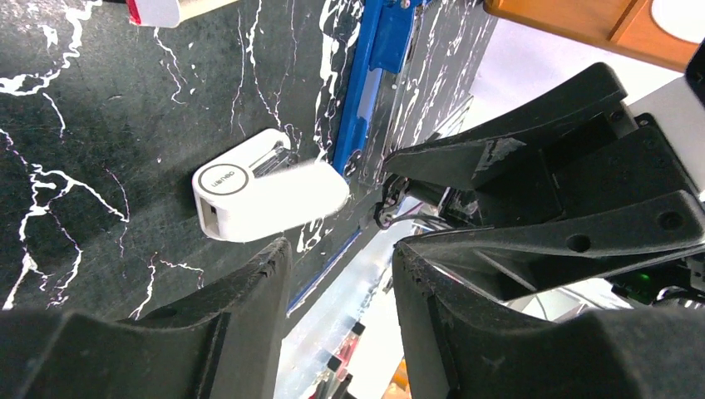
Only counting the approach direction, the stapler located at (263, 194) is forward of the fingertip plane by 22mm.
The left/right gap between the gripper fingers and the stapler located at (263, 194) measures 34mm to the left.
